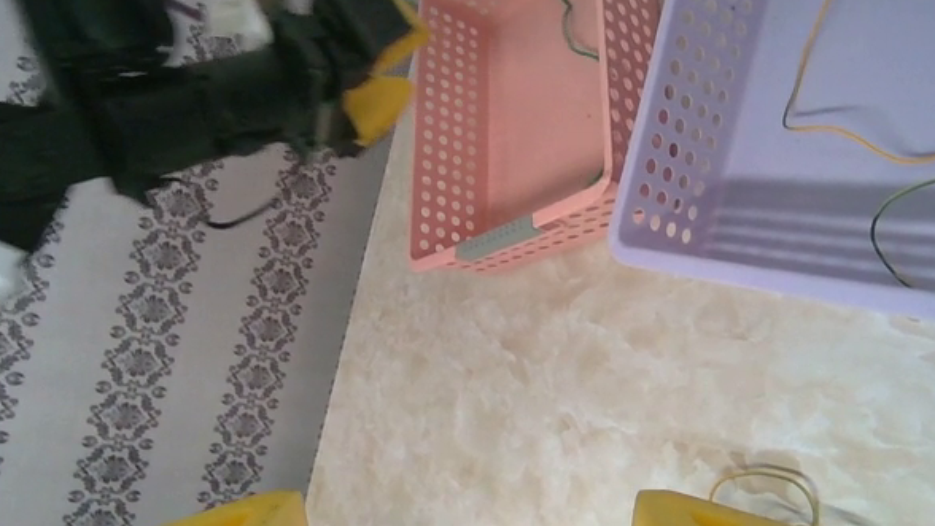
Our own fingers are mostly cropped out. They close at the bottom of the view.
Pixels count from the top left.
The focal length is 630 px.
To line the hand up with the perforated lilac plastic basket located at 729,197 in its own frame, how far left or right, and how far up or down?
right: 164 mm / down: 47 mm

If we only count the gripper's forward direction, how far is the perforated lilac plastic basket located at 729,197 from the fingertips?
302 mm

